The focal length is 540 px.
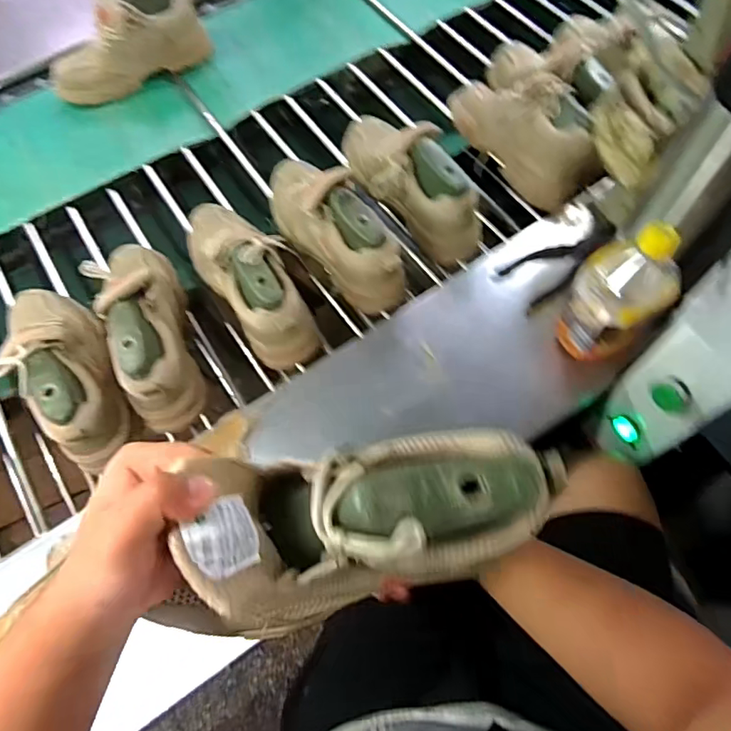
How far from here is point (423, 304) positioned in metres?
0.750

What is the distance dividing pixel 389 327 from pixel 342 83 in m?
0.584

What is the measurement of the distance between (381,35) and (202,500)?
43.20 inches

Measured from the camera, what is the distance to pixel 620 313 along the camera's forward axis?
59.3 centimetres

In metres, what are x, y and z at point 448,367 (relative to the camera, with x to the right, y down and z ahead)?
(0.113, 0.003, 0.728)

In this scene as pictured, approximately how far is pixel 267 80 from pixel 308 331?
611 millimetres

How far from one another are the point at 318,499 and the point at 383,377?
421 mm

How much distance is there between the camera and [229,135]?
3.200ft

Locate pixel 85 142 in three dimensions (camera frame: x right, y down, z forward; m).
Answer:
(-0.518, -0.413, 0.990)

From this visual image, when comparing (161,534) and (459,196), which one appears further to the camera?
(459,196)

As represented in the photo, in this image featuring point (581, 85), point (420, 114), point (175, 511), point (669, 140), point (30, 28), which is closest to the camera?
point (175, 511)

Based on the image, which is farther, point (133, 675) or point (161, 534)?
point (133, 675)

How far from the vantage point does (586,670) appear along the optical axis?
0.440 m

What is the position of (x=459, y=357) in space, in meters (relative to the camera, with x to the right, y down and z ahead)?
(0.128, -0.011, 0.733)

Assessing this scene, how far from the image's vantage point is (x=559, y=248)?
78.9 cm

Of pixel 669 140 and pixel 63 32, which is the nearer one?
pixel 669 140

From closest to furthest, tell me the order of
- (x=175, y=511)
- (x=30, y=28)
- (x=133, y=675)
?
1. (x=175, y=511)
2. (x=30, y=28)
3. (x=133, y=675)

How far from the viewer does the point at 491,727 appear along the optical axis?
46.1cm

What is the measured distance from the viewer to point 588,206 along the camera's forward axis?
32.39 inches

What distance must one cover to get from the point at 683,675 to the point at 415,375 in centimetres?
41.1

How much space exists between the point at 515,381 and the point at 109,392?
0.527 m

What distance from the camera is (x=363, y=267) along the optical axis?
2.313ft

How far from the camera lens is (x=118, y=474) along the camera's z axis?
271mm
